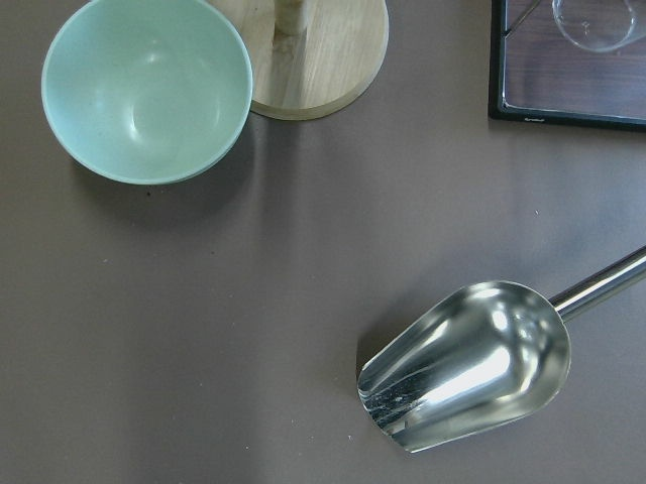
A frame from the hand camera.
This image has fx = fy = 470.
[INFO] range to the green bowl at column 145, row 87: 0.398 m.
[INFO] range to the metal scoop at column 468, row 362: 0.358 m.
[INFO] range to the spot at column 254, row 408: 0.373 m.
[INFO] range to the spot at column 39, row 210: 0.385 m.
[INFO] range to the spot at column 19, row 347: 0.370 m.
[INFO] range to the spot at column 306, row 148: 0.401 m.
